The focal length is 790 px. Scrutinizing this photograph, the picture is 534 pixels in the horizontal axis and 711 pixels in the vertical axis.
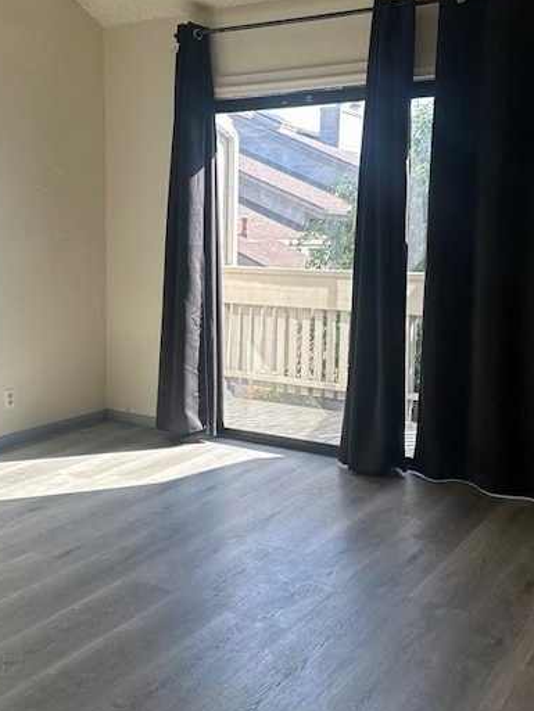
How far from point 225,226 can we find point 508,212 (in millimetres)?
1862

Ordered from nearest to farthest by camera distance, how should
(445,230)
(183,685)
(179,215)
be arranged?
1. (183,685)
2. (445,230)
3. (179,215)

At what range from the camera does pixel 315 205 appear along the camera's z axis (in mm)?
4506

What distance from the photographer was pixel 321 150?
14.5 ft

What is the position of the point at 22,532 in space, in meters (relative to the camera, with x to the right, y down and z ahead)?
(-0.98, 0.71, 3.20)

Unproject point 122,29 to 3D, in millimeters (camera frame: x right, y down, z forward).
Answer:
(-885, -2000, 4732)

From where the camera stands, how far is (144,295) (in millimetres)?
4891

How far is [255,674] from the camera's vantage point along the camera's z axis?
2215mm

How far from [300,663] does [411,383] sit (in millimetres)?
2154

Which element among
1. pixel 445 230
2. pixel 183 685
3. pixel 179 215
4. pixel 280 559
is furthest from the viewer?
pixel 179 215

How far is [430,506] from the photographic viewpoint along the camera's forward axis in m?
3.57

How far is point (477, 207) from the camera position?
3624 mm

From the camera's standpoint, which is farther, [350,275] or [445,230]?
[350,275]

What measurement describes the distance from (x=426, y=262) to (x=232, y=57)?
170 cm

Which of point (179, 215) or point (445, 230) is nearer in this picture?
point (445, 230)

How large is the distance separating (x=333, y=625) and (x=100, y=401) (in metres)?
2.98

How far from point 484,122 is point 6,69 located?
2525mm

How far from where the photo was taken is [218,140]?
456 cm

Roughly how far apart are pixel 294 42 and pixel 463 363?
1957 millimetres

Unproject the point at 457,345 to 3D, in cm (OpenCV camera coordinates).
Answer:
(90, -5, 377)

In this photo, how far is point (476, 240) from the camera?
364cm

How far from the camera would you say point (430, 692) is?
2.14 meters

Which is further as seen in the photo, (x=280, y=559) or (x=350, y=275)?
(x=350, y=275)
